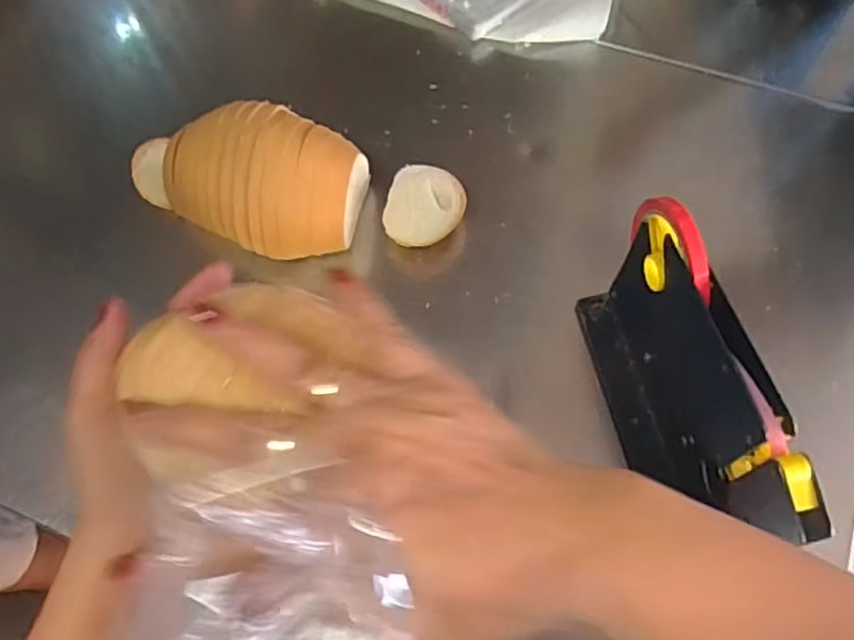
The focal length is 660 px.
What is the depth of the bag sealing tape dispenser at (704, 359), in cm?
43.4
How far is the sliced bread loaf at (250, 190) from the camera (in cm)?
54.7
